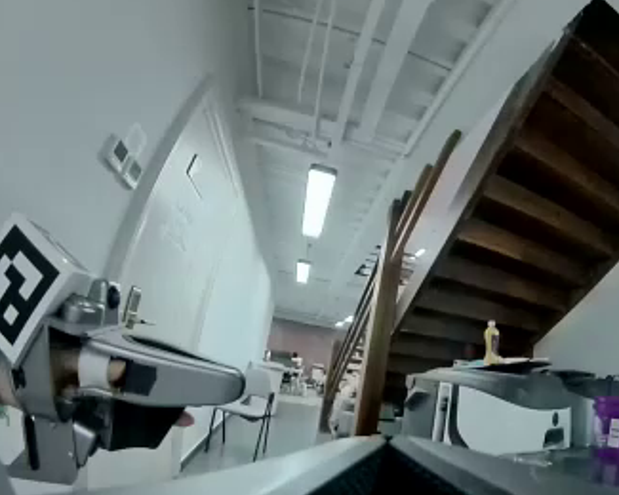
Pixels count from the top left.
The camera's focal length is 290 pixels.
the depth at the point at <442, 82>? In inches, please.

Around 58.5 inches.

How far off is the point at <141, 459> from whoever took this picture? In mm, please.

Around 1267 millimeters.

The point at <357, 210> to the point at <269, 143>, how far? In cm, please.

Around 128.9 centimeters.

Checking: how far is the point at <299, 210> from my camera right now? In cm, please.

Around 333.6 centimeters.

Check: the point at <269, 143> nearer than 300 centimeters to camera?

Yes.

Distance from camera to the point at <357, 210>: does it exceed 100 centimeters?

Yes.

